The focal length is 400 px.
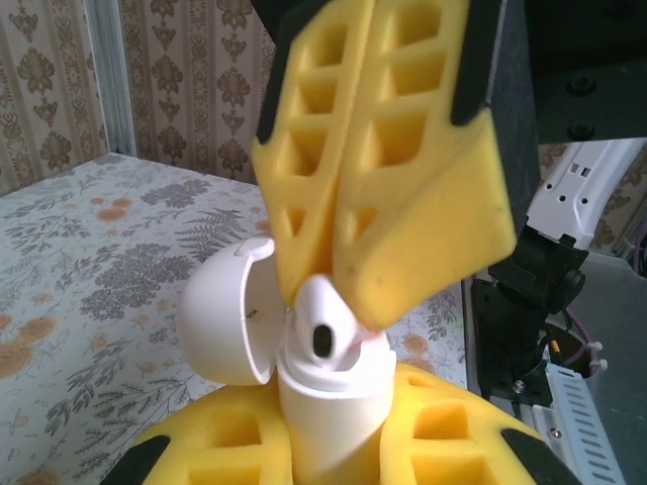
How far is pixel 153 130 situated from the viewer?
836mm

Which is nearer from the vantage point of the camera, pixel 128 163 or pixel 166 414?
pixel 166 414

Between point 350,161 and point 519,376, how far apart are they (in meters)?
0.431

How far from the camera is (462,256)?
7.1cm

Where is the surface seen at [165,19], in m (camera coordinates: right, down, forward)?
(-0.296, -0.410, 0.715)

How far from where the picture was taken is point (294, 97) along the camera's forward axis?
0.083 m

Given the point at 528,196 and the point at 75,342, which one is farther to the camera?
the point at 75,342

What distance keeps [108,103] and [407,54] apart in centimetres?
89.7

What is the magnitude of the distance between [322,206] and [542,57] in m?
0.071

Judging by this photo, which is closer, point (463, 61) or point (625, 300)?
point (463, 61)

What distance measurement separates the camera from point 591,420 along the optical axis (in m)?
0.389

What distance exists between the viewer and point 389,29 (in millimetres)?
72

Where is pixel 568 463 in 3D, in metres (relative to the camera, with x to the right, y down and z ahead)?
(0.215, 0.196, 0.346)

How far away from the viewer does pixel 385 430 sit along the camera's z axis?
62 millimetres

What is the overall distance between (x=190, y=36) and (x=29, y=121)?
0.312m

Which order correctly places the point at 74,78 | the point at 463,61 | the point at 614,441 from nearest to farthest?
1. the point at 463,61
2. the point at 614,441
3. the point at 74,78

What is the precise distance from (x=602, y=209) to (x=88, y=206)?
26.78 inches

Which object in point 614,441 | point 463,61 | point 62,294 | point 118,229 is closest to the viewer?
point 463,61

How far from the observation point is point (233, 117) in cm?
77.2

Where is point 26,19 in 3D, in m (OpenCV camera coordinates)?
(-0.473, -0.352, 0.616)

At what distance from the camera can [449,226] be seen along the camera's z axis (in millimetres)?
66

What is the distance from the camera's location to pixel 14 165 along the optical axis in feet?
2.135

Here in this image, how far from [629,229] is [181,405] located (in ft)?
2.475
